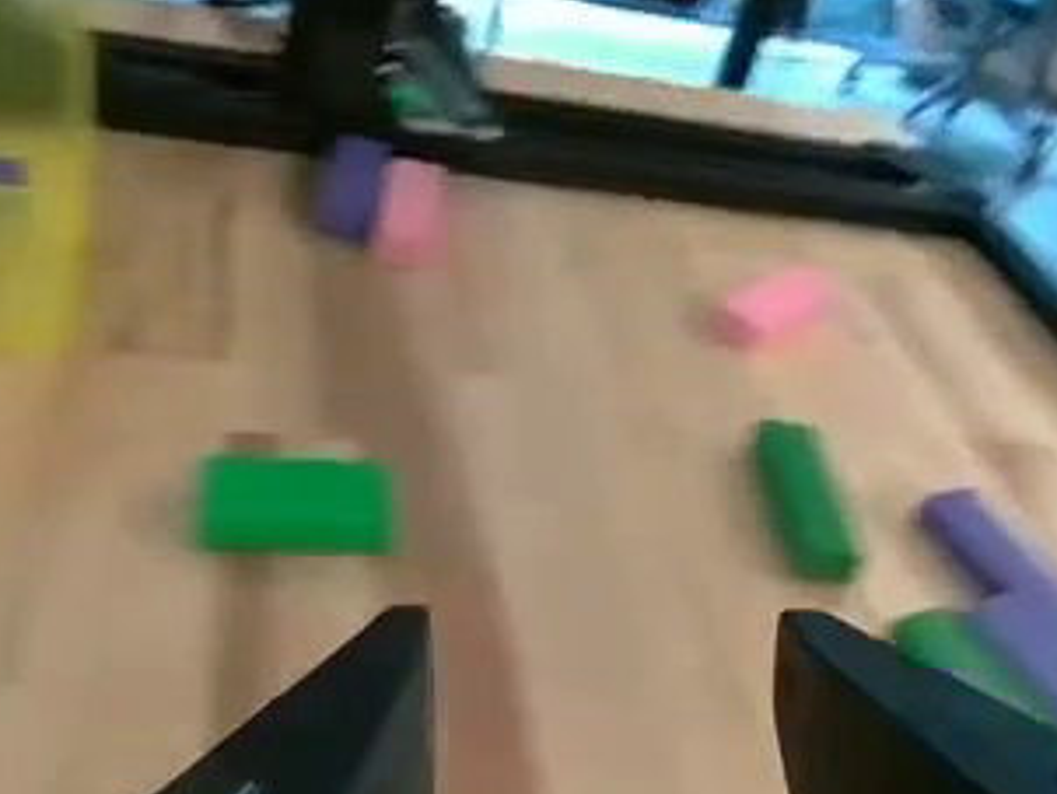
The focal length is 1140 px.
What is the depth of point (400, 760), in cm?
8.2
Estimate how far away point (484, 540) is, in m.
0.376
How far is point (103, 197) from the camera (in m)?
0.489
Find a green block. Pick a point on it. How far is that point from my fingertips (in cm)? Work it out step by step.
Where the fingertips would meet: at (637, 653), depth ≈ 10.9 cm
Green block: at (292, 501), depth ≈ 35.0 cm
Ahead = object depth − fingertip depth = 35.0 − 10.9 = 24.1 cm
Right of the fingertips ≈ -8.3 cm
Down from the fingertips ≈ -0.6 cm
Straight-line distance = √(ahead² + right² + down²) = √(24.1² + (-8.3)² + (-0.6)²) = 25.5 cm
